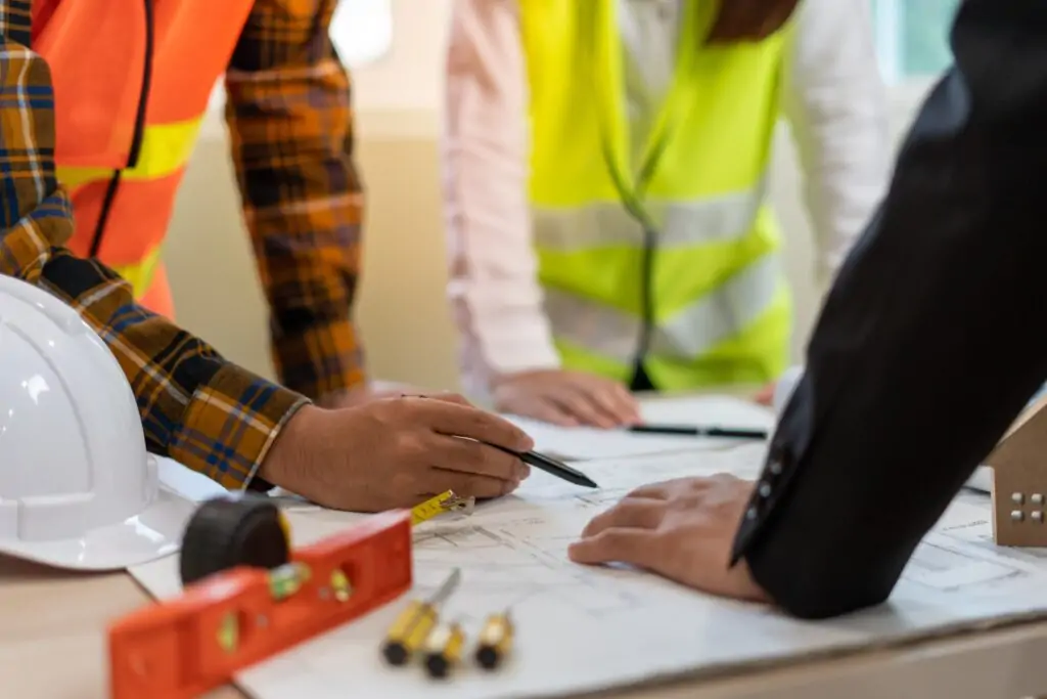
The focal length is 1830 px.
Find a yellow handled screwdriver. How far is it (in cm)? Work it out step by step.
Pixel: (417, 622)
Edge pixels: (387, 659), (459, 569)
Size in pixels = √((459 - 387)² + (659 - 569)²) = 115 px
True size ≈ 7.3 cm
Distance from the camera = focal length · true size / size in pixels = 1830 · 7.3 / 115 = 116.2 cm
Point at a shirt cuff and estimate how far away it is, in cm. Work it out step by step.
Pixel: (232, 427)
Edge pixels: (194, 470), (271, 383)
Size in pixels = √((271 - 194)² + (470 - 383)²) = 116 px
True size ≈ 9.4 cm
Distance from the camera = focal length · true size / size in pixels = 1830 · 9.4 / 116 = 148.3 cm
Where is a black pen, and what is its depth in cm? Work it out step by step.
Pixel: (699, 431)
Edge pixels: (628, 428), (768, 435)
Size in pixels = √((768 - 628)² + (435 - 428)²) = 140 px
True size ≈ 13.9 cm
Distance from the camera = focal length · true size / size in pixels = 1830 · 13.9 / 140 = 181.7 cm
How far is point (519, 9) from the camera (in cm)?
225.1
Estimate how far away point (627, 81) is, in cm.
234.9
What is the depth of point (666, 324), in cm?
241.6
